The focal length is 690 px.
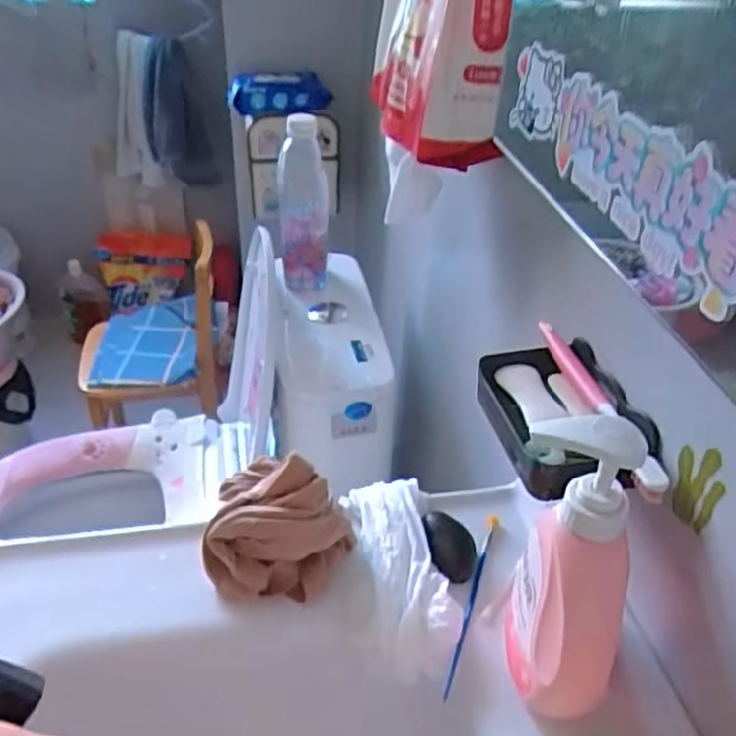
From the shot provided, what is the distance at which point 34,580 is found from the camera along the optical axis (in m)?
0.534

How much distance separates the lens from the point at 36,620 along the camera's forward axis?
52.1 centimetres

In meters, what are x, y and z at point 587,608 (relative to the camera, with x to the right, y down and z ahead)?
(0.125, 0.137, 0.394)

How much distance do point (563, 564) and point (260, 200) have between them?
1252 millimetres

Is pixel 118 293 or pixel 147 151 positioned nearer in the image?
pixel 147 151

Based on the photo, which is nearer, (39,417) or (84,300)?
(39,417)

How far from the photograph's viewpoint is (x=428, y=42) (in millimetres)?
605

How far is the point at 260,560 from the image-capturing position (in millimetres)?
514

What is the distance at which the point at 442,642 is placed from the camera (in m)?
0.484

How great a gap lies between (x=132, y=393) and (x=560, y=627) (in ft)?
4.490

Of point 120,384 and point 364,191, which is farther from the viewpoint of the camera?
point 120,384

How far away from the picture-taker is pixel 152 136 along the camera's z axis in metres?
1.977

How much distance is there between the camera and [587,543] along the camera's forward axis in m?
0.388

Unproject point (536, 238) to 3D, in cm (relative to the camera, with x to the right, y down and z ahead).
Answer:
(26.1, -20.1, 107.1)

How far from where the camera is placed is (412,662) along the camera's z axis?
19.33 inches

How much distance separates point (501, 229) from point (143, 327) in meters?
1.038

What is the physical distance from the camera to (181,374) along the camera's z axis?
5.356 ft

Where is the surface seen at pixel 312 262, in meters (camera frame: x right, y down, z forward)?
(-0.087, -0.163, 1.074)

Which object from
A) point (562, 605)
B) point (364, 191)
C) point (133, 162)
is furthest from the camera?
point (133, 162)

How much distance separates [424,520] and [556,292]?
0.681m

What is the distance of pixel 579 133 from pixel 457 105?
0.359 meters

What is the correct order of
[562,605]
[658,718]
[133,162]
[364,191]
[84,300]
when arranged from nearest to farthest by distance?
[562,605], [658,718], [364,191], [133,162], [84,300]

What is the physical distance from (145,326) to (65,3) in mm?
923
